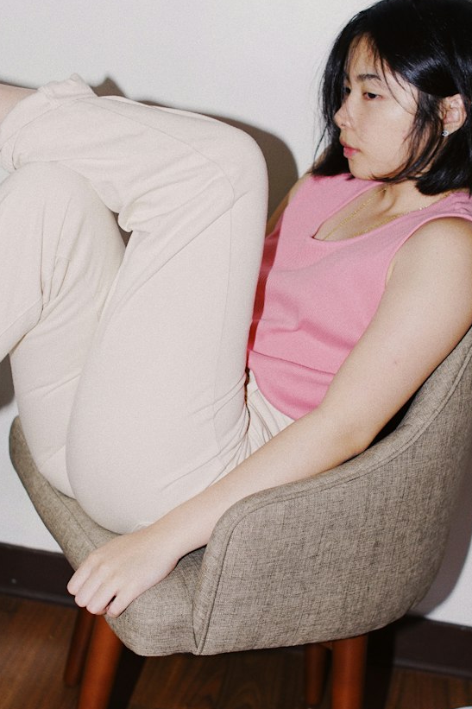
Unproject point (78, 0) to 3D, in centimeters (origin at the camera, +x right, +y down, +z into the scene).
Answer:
(-25, -56, 171)

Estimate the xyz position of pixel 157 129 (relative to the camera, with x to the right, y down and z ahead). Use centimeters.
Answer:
(-9, -27, 130)

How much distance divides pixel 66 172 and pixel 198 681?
951 millimetres

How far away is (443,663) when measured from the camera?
6.56 ft

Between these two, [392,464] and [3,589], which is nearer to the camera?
[392,464]

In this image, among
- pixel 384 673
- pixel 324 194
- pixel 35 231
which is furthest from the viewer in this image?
pixel 384 673

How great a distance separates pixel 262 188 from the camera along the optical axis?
1.33 meters

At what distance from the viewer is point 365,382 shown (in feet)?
4.30

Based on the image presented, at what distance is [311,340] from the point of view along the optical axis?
1.48m

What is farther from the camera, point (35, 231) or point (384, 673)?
point (384, 673)

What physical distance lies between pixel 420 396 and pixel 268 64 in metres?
0.64

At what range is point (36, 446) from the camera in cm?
146

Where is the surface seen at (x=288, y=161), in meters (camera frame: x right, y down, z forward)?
(0.08, -0.31, 1.76)

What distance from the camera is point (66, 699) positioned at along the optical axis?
1.76 metres

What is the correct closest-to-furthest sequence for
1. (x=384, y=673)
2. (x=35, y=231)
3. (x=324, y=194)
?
(x=35, y=231) → (x=324, y=194) → (x=384, y=673)

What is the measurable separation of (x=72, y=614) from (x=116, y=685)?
0.75 ft

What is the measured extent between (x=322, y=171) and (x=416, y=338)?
41 centimetres

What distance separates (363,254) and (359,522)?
0.35 metres

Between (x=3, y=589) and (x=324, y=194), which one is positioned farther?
(x=3, y=589)

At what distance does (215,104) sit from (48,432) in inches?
24.5

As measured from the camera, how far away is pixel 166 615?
130 cm

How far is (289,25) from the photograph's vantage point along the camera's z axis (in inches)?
66.7

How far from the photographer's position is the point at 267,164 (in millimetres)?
1782
